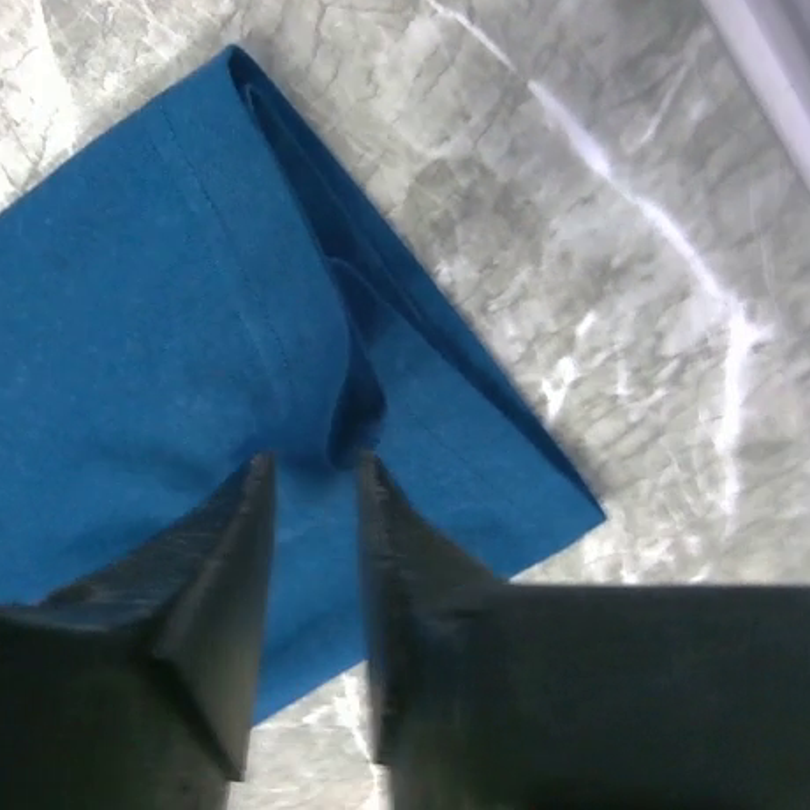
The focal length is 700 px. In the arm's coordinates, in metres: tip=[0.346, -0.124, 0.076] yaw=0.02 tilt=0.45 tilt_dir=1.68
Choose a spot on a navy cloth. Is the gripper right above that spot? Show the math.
Navy cloth: at (196, 300)
Going straight down, the gripper lands at: (330, 367)
Offset right in the picture ≈ -0.038 m
Offset up in the picture ≈ 0.020 m
Picture right, in the arm's axes = (cos(yaw), sin(yaw)) = (cos(0.02), sin(0.02)) = (1.000, 0.020)
Picture up, in the arm's axes = (-sin(yaw), cos(yaw)) = (-0.020, 1.000)
Move = offset right · picture right + offset up · picture up = -0.038 · (1.000, 0.020) + 0.020 · (-0.020, 1.000) = (-0.038, 0.019) m
New position = tip + move = (0.346, -0.124) + (-0.038, 0.019) = (0.308, -0.105) m
Length of the move = √((-0.038)² + 0.019²) = 0.042 m
Lined up (within 0.02 m)? 0.042 ≥ 0.02, so no
